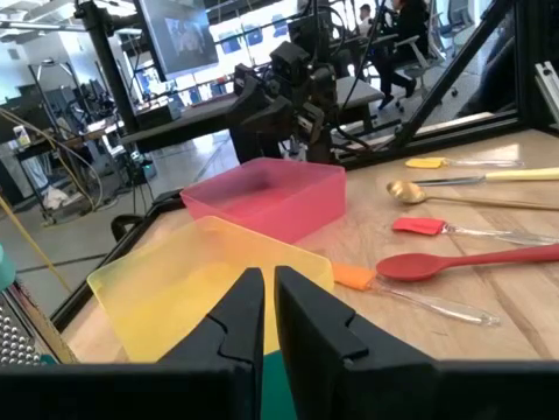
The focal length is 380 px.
Q: Distance from the jaw tips to the red spoon at (408, 267) along the approach axis? Tell me briefly.
A: I'd say 25 cm.
Q: left or right of the gripper, the red spoon at (408, 267)? Tell me briefly.
A: Right, as far as I can tell.
